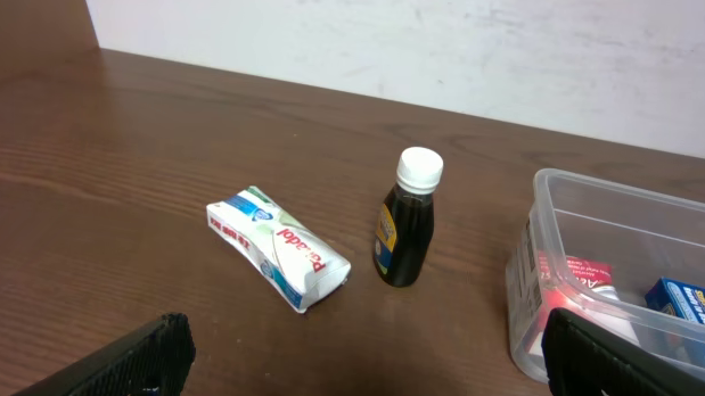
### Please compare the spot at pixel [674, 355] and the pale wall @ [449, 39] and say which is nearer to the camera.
the spot at pixel [674, 355]

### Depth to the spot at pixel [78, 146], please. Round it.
16in

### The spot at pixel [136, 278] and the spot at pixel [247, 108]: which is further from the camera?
the spot at pixel [247, 108]

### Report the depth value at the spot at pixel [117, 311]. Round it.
10in

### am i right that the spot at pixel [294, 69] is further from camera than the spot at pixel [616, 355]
yes

